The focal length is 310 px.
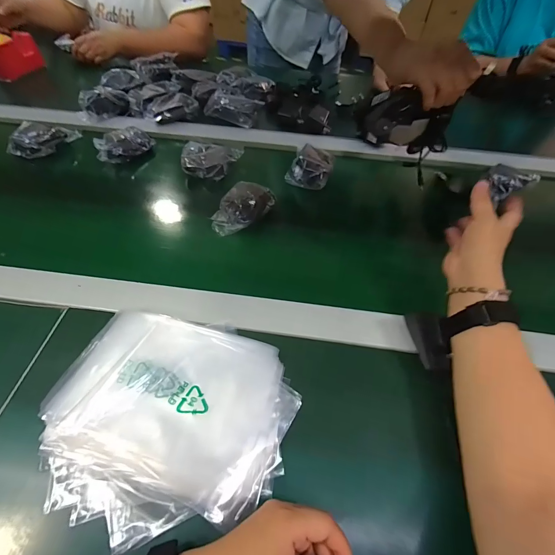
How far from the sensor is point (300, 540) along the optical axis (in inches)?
9.15

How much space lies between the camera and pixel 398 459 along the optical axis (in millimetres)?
378

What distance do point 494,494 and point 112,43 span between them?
1240 mm

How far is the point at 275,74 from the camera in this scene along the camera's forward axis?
1.009 m

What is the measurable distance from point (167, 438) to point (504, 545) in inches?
11.49

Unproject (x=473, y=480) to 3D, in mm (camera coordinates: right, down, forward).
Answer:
(174, 180, 275)

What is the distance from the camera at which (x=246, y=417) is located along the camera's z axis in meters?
0.318

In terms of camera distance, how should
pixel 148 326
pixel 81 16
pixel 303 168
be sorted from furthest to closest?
pixel 81 16 → pixel 303 168 → pixel 148 326

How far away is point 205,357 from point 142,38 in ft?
3.350

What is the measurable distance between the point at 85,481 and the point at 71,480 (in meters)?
0.013

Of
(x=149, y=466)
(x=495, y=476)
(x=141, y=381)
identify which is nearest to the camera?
(x=495, y=476)

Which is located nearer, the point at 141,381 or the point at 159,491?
the point at 159,491

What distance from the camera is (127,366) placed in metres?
0.344

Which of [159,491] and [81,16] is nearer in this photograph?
[159,491]

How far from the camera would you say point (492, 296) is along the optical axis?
317mm

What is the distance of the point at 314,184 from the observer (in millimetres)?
590

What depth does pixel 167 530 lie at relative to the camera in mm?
272

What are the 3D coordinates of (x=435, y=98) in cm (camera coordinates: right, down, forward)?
(20.9, -23.7, 41.1)

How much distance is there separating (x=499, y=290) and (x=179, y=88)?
0.822 metres

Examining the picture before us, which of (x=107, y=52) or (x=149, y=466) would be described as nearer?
(x=149, y=466)

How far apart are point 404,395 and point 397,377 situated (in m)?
0.023

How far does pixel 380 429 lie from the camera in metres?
0.405

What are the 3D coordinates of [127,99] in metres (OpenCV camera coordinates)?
(-0.357, -0.424, 0.741)
